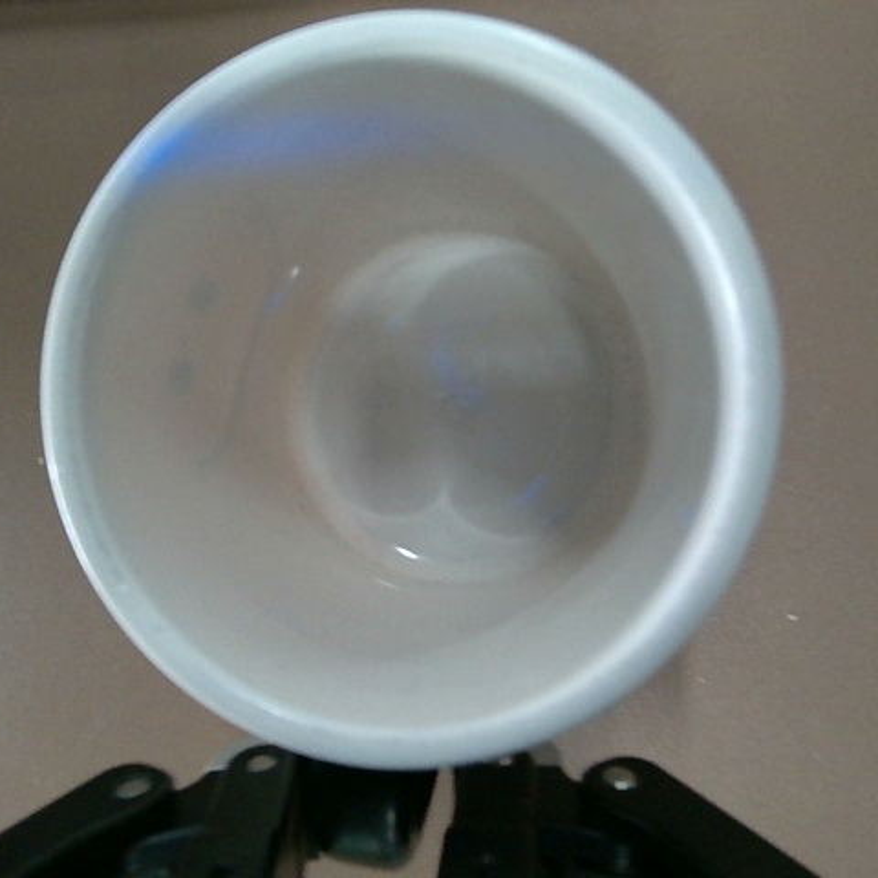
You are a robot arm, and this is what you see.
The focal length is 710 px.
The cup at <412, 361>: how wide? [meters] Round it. About 0.09 meters
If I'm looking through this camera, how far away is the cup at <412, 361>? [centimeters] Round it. About 17 centimeters
